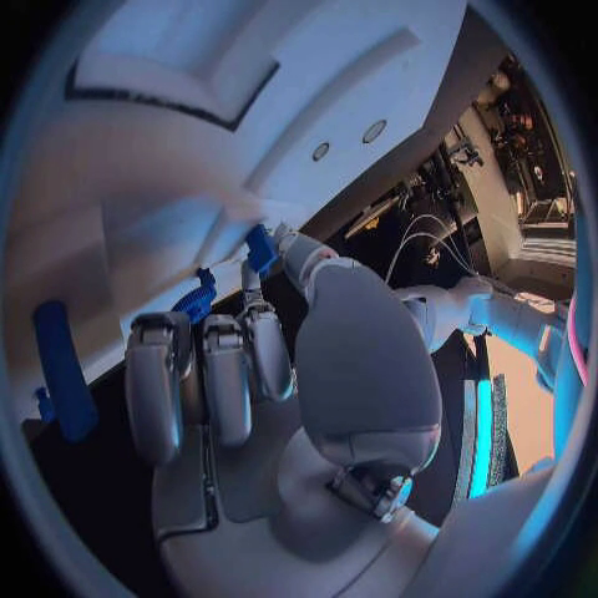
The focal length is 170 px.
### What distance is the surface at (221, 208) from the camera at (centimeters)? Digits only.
8.6

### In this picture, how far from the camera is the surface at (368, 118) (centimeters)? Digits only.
7.5

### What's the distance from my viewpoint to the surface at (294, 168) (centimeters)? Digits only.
9.1

